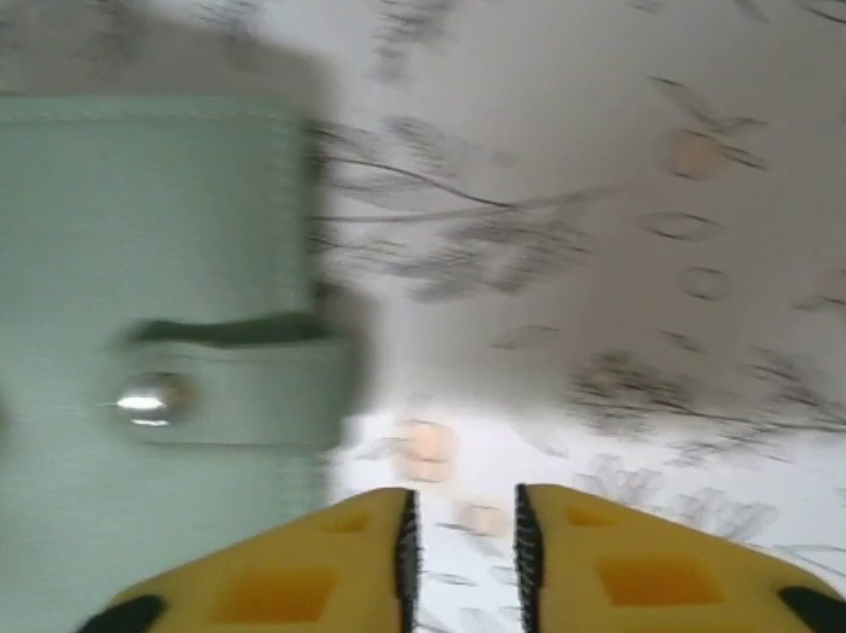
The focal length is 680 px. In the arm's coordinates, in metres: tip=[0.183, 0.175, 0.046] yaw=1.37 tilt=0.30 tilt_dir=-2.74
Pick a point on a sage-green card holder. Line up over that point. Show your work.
Sage-green card holder: at (106, 260)
Where the gripper would land: (500, 405)
Gap right in the picture ≈ -0.058 m
Gap up in the picture ≈ 0.034 m
Picture right, in the arm's axes = (cos(yaw), sin(yaw)) = (cos(1.37), sin(1.37)) = (0.199, 0.980)
Picture up, in the arm's axes = (-sin(yaw), cos(yaw)) = (-0.980, 0.199)
Move = gap right × picture right + gap up × picture up = -0.058 × (0.199, 0.980) + 0.034 × (-0.980, 0.199) = (-0.045, -0.050) m
Target = tip + move = (0.183, 0.175) + (-0.045, -0.050) = (0.138, 0.125) m
Distance to move = √((-0.045)² + (-0.050)²) = 0.067 m
Lined up before moving (within 0.02 m)? 0.067 ≥ 0.02, so no
